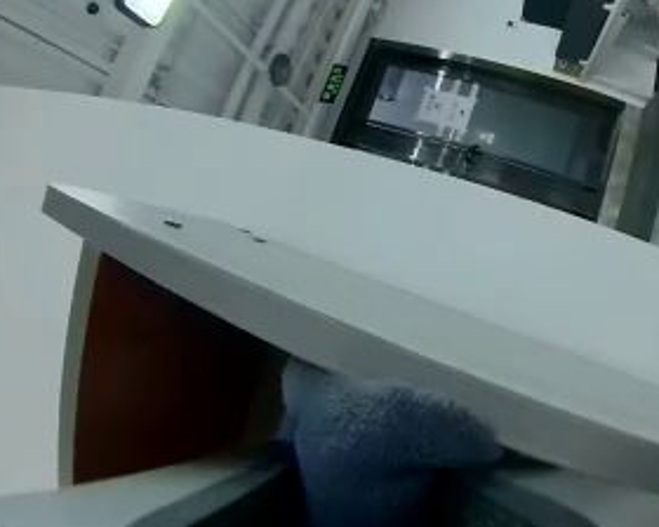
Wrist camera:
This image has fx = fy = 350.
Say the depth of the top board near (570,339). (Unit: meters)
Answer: 0.175 m
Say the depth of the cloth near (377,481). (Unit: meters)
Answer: 0.069 m
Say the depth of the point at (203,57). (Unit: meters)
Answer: 1.887 m
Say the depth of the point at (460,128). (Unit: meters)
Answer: 2.858 m
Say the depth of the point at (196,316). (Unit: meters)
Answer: 0.156 m
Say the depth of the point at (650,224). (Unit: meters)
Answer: 1.938 m
